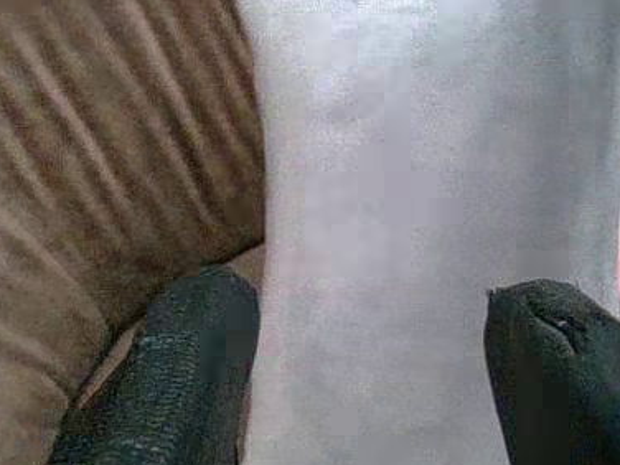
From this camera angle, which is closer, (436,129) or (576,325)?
(576,325)

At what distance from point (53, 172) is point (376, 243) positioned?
324mm

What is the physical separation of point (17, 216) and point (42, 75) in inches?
4.94

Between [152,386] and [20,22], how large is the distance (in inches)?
23.47

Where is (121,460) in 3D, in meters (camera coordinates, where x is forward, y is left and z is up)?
(0.060, 0.017, -0.020)

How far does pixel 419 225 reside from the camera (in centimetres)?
41.6

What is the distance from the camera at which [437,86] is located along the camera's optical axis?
16.21 inches

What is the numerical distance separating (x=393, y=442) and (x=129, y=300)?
353 millimetres

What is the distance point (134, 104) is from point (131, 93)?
1.1cm

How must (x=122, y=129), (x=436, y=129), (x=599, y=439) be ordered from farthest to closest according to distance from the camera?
(x=122, y=129)
(x=436, y=129)
(x=599, y=439)

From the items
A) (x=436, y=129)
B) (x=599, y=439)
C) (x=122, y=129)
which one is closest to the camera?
(x=599, y=439)

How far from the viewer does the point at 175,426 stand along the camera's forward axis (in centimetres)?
6.3

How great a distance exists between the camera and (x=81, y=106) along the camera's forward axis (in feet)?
1.987

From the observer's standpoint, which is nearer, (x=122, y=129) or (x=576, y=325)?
(x=576, y=325)

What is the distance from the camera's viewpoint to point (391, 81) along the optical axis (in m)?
0.420

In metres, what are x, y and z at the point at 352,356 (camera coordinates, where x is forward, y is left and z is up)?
(0.429, -0.028, -0.080)

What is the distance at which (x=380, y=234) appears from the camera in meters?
0.423

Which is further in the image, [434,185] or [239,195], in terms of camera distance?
[239,195]

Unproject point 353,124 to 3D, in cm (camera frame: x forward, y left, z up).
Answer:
(42.9, -2.8, 6.9)

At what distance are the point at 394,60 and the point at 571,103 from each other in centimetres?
11.0

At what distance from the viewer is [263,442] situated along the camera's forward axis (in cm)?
45.8

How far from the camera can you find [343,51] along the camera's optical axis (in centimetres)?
43.4

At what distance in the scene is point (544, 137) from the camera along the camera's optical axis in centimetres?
40.4
